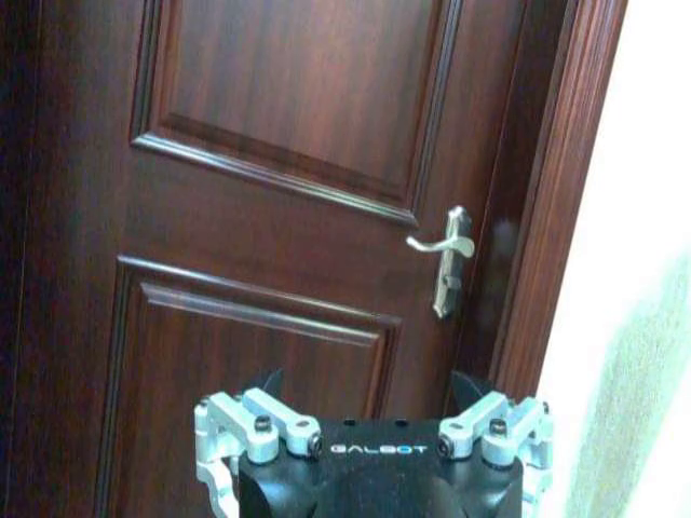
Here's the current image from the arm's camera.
Q: So how far away from us is the surface at (506, 125) in this picture (centimetres)? Roughly is fine.
A: 59 centimeters
Q: How far does the camera sit from the door seen at (281, 216) (centimetres)? Roughly is fine.
A: 55 centimeters
Q: The door seen at (281, 216) is how far from the surface at (251, 161) (centimetres)? Roughly is fine.
A: 8 centimeters
Q: What distance separates the surface at (506, 125) from the surface at (257, 66) (centimetres)? Roughly is fine.
A: 41 centimeters
Q: Range to the surface at (257, 66) (centimetres)? Roughly is fine.
A: 52 centimeters
Q: Guess how far the surface at (173, 424) is from the lens. (in centimetres) Roughly is fine.
A: 56 centimeters
Q: What's the camera depth reading for the surface at (251, 161) (centimetres)? Roughly is fine.
A: 53 centimeters
Q: What's the depth of the surface at (486, 57) in this frame (centimetres)? Roughly is fine.
A: 58 centimeters
